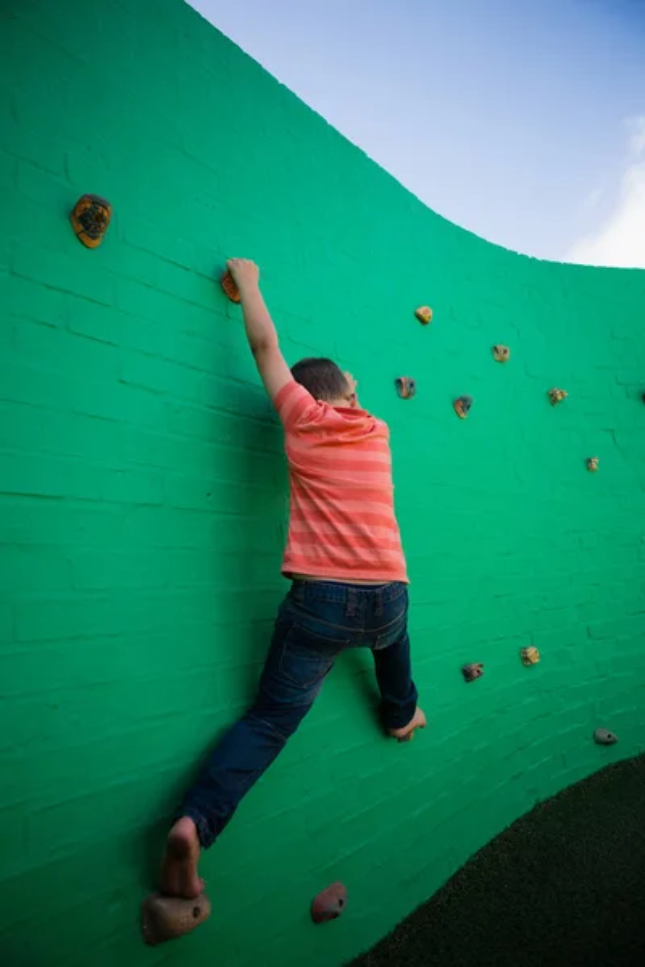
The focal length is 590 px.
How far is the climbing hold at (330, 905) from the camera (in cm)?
173.6
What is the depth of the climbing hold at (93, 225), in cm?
145.8
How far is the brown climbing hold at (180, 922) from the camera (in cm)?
133.1
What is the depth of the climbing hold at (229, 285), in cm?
180.8
